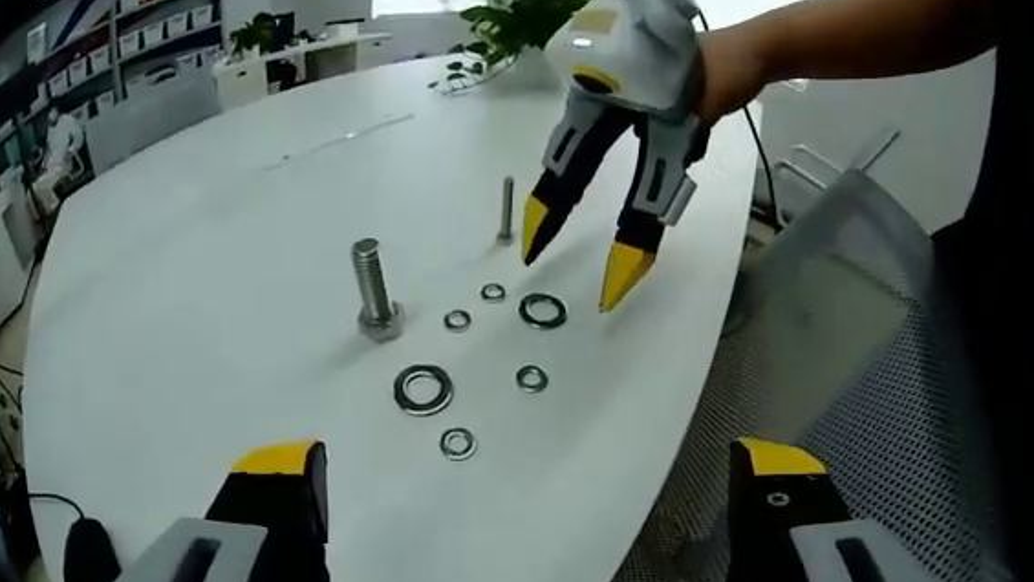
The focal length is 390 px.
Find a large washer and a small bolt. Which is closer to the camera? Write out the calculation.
Large washer: pixel (542, 310), depth ≈ 28.4 cm
Small bolt: pixel (506, 209), depth ≈ 33.0 cm
Compare the depths: 28.4 < 33.0
Answer: large washer
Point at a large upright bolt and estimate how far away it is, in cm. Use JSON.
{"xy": [374, 288], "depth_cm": 22.8}
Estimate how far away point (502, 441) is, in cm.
20.0
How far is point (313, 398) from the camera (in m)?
0.207
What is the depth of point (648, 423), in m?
0.214
